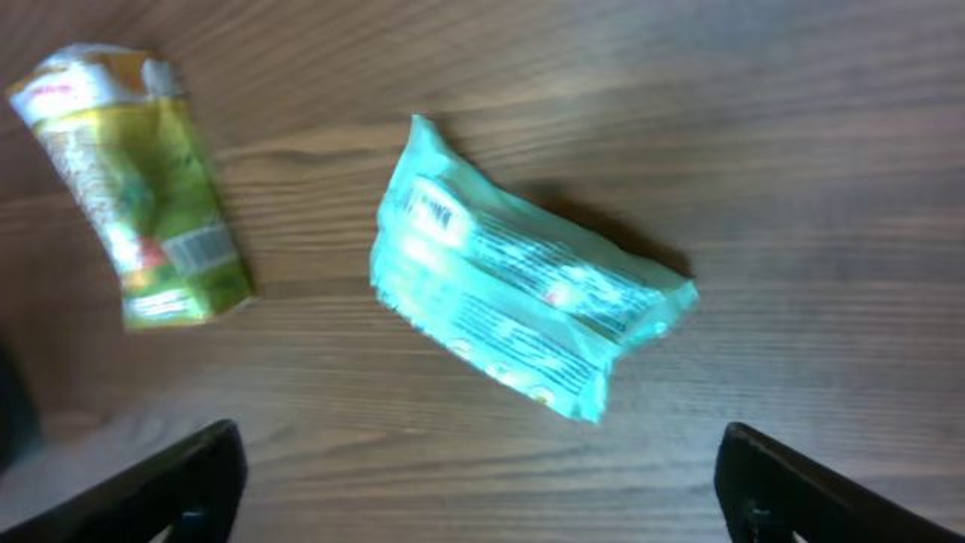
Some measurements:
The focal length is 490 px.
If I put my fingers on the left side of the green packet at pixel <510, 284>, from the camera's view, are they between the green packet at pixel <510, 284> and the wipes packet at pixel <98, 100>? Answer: yes
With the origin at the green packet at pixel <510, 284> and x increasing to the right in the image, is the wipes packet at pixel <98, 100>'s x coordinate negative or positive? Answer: negative
